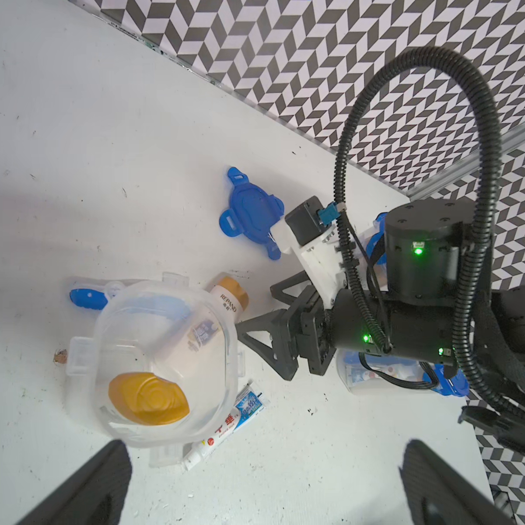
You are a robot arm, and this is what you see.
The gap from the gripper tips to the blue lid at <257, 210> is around 355 mm.
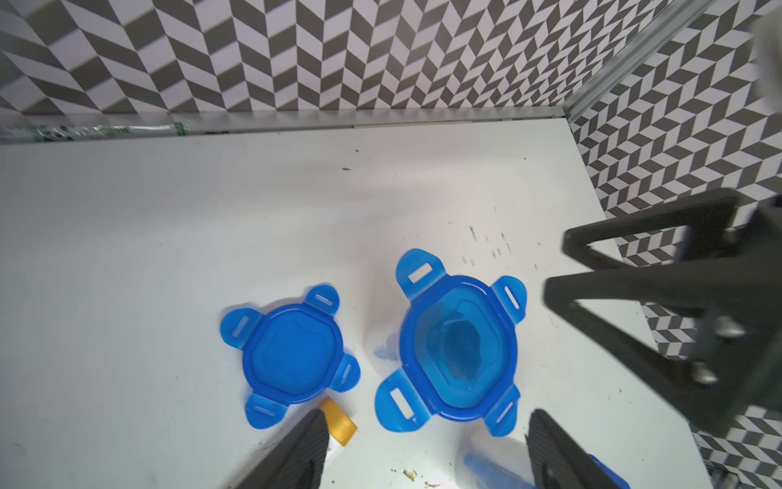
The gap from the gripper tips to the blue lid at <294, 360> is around 208 mm.
